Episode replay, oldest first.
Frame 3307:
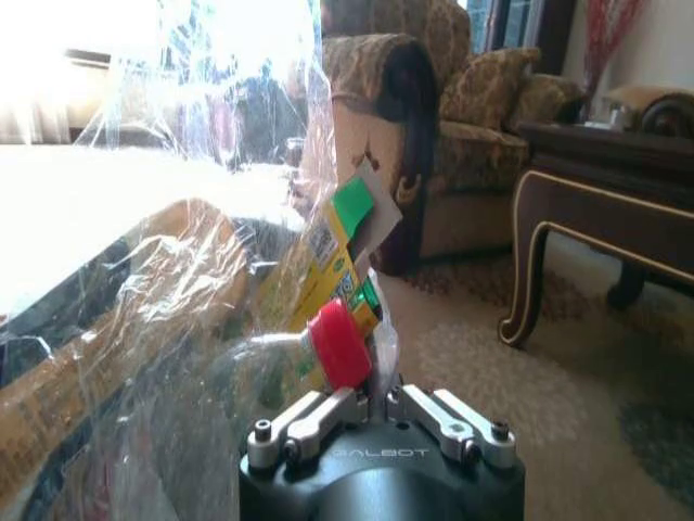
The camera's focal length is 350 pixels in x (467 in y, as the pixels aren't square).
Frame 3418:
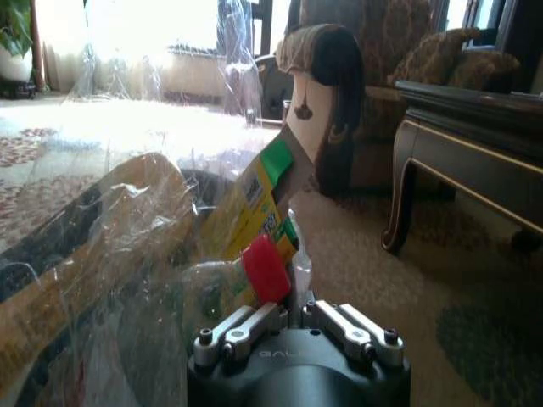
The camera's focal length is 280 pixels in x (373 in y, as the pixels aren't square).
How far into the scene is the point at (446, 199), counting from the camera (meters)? From the look of it, the point at (446, 199) is 1.74 meters from the camera.
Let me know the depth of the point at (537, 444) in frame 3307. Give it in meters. The image puts the point at (537, 444) in frame 3307 at a depth of 0.78 meters.
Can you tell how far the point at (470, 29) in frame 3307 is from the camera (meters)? The distance between the lens and the point at (470, 29) in frame 3307 is 2.10 meters.
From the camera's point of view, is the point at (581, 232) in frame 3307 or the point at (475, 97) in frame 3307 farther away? Of the two, the point at (475, 97) in frame 3307 and the point at (581, 232) in frame 3307, the farther is the point at (475, 97) in frame 3307.
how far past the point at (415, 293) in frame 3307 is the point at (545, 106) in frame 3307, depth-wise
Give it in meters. Taking the point at (415, 293) in frame 3307 as the reference, the point at (545, 106) in frame 3307 is farther away by 0.31 meters.
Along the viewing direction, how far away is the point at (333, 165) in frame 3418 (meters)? In camera coordinates, the point at (333, 165) in frame 3418 has a depth of 1.54 meters.
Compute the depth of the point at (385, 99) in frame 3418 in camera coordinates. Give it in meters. The depth at the point at (385, 99) in frame 3418 is 1.45 meters.
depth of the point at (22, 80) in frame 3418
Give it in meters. Along the camera's viewing axis, the point at (22, 80) in frame 3418 is 2.75 meters out.
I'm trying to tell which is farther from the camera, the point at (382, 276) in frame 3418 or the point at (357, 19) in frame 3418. Measured from the camera, the farther of the point at (382, 276) in frame 3418 and the point at (357, 19) in frame 3418 is the point at (357, 19) in frame 3418.
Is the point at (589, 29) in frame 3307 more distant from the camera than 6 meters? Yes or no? no
